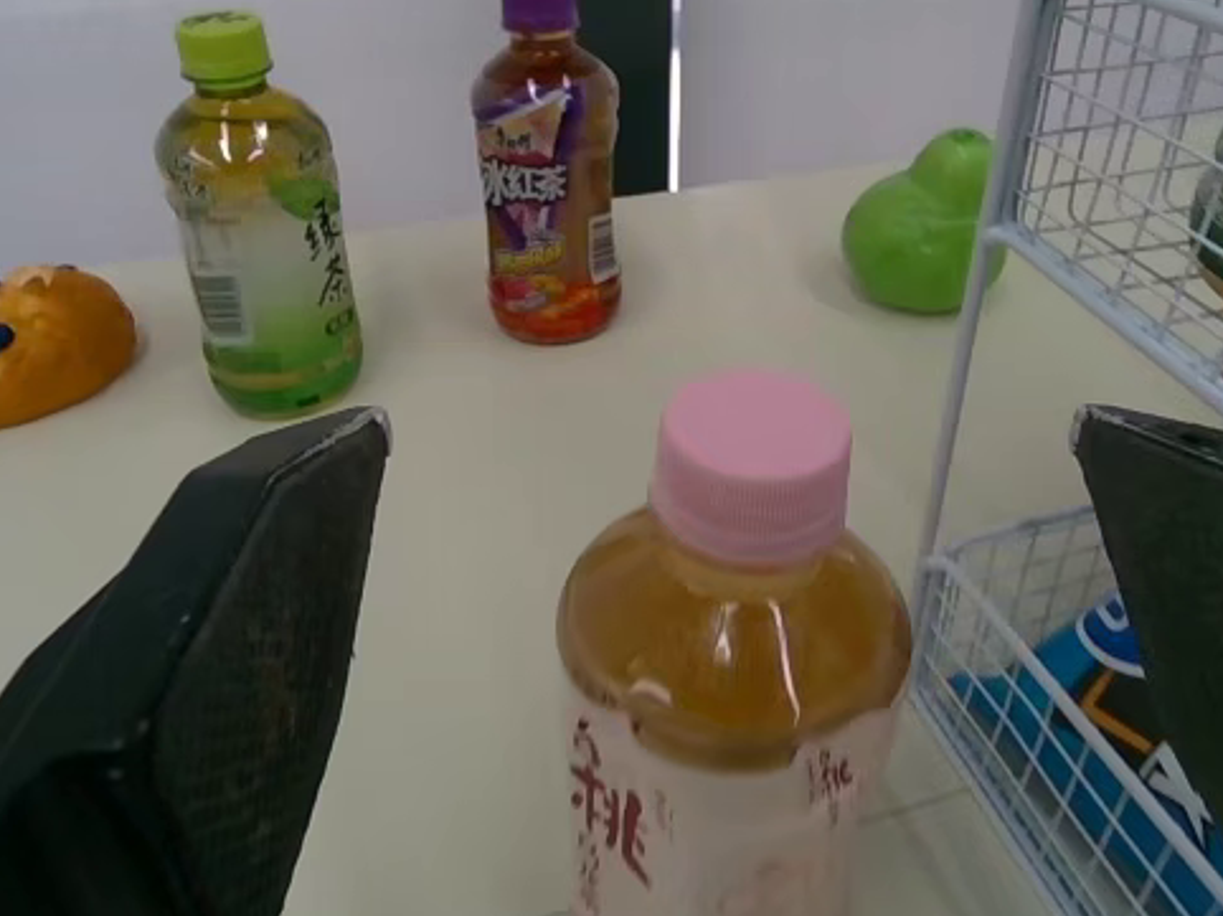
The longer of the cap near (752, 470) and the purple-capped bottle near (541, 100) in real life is the purple-capped bottle.
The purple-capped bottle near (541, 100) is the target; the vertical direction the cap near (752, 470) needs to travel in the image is up.
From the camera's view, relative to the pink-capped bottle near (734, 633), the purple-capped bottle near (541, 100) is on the left.
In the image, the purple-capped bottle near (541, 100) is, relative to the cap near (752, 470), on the left.
